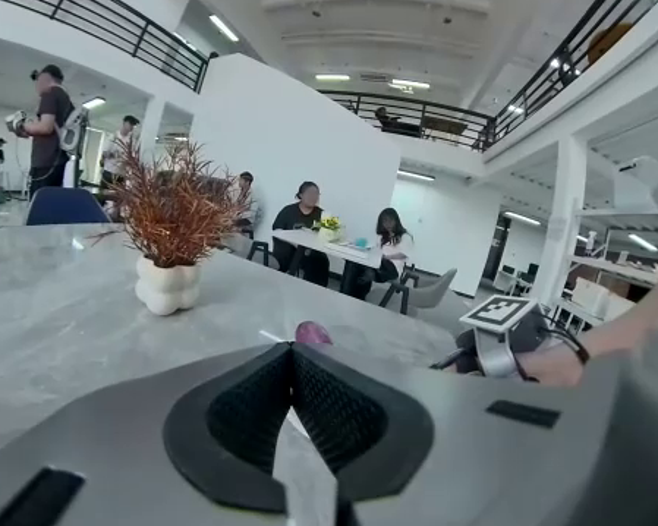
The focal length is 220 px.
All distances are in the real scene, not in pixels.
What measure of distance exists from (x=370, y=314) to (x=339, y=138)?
2.949 meters

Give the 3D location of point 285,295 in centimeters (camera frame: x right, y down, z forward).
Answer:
(-10.0, 7.6, 50.7)

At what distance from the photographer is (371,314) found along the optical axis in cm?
54.3

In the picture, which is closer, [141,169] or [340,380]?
[340,380]

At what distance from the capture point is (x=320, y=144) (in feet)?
9.341

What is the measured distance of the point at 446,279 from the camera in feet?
4.611

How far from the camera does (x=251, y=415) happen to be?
7.5cm

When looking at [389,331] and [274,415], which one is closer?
[274,415]

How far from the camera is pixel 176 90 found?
2.519m

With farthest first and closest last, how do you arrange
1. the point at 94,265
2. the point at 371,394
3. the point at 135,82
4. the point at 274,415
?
the point at 135,82 > the point at 94,265 > the point at 274,415 > the point at 371,394

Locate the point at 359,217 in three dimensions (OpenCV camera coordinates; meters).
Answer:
(0.422, -0.602, 2.953)

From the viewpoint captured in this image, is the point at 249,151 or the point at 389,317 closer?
the point at 389,317

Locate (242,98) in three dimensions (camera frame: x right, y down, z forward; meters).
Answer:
(-1.331, -2.699, 2.844)

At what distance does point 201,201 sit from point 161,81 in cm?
426.0

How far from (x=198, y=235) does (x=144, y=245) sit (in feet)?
0.281

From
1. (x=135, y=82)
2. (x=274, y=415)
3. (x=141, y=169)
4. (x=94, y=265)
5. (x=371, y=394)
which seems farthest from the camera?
(x=135, y=82)

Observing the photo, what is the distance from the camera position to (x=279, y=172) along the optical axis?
2.925m

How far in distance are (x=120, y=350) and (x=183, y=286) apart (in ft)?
0.436

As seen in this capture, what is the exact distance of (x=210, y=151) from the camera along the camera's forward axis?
2967 mm

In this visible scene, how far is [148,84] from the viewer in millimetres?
2046

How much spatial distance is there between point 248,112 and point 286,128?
765mm

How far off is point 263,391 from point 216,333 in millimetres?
261

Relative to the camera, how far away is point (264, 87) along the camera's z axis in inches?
110.01
